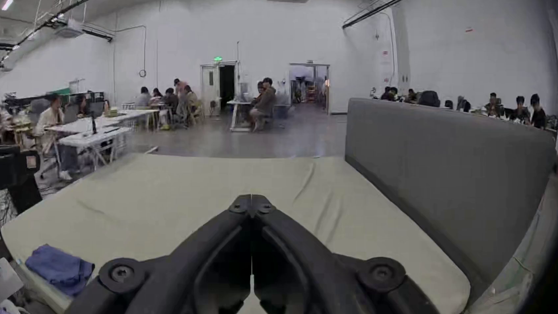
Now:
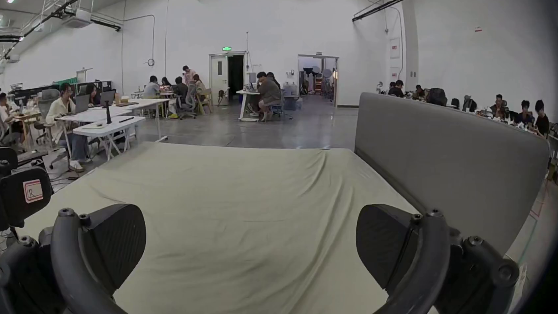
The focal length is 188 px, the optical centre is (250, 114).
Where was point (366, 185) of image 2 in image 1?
[356, 193]
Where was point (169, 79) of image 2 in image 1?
[160, 90]
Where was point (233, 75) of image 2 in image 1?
[224, 85]
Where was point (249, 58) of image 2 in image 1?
[240, 68]
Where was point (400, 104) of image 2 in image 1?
[390, 108]
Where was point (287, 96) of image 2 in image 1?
[278, 105]
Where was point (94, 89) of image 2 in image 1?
[83, 100]
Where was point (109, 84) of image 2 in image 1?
[101, 94]
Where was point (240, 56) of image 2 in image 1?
[232, 66]
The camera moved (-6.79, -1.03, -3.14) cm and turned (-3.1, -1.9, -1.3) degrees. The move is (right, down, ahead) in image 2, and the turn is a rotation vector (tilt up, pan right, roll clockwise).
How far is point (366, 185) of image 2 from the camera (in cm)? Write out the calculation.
Same point in image 1: (356, 193)
Lens distortion: too large to triangulate
Depth ≈ 91.3 cm
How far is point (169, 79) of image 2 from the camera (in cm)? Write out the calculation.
Same point in image 1: (160, 90)
Lens distortion: too large to triangulate
Depth ≈ 746.0 cm
